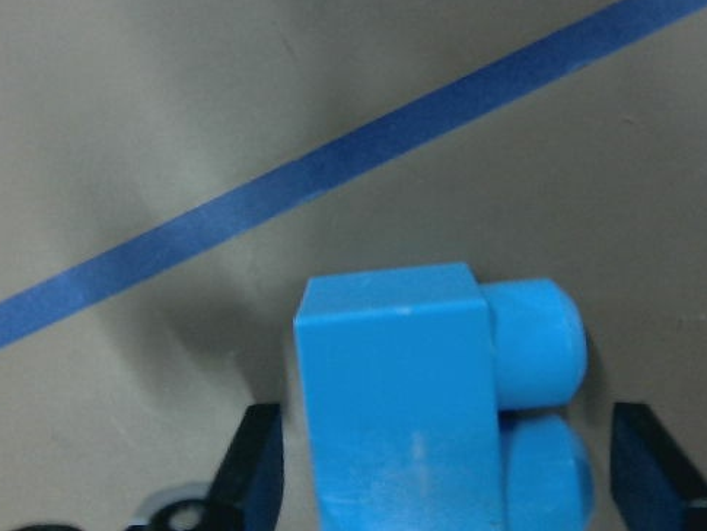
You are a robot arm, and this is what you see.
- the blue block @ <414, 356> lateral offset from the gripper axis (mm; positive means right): -10
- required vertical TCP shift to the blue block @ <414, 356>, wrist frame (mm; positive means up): +29
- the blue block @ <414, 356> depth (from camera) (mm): 127
